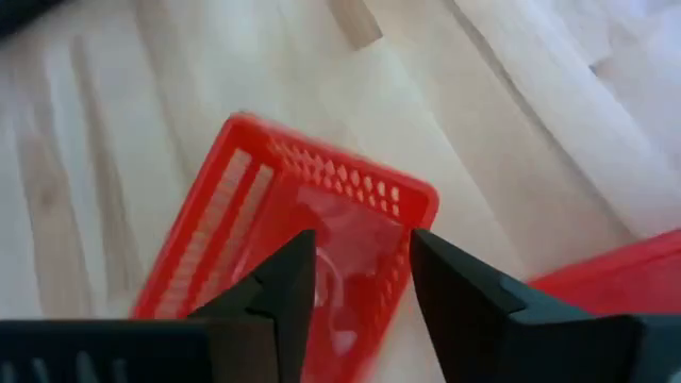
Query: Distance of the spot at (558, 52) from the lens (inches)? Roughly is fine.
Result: 8 inches
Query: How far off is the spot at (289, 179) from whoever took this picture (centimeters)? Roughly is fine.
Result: 23 centimeters
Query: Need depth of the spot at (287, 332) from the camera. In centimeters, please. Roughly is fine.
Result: 7 centimeters
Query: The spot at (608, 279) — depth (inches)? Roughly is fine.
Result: 7 inches
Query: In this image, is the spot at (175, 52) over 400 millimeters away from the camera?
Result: no
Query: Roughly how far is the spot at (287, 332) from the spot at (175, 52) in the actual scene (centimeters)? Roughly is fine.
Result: 29 centimeters
